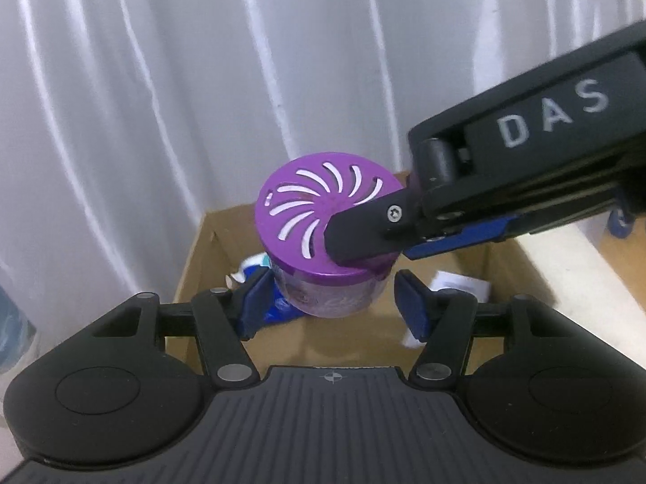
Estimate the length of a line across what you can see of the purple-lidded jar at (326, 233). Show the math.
Physical size ≈ 7.0 cm
Endpoints: (321, 316), (331, 152)
Size in pixels = √((331 − 321)² + (316 − 152)²) = 164 px
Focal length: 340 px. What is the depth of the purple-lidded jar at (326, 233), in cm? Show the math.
Depth = focal length × physical size / size in pixels = 340 × 7.0 / 164 = 14.5 cm
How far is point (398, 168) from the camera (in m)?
0.538
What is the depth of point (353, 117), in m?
0.466
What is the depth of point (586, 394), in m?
0.043
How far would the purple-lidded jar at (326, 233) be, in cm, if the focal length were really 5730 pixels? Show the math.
Depth = focal length × physical size / size in pixels = 5730 × 7.0 / 164 = 244.6 cm
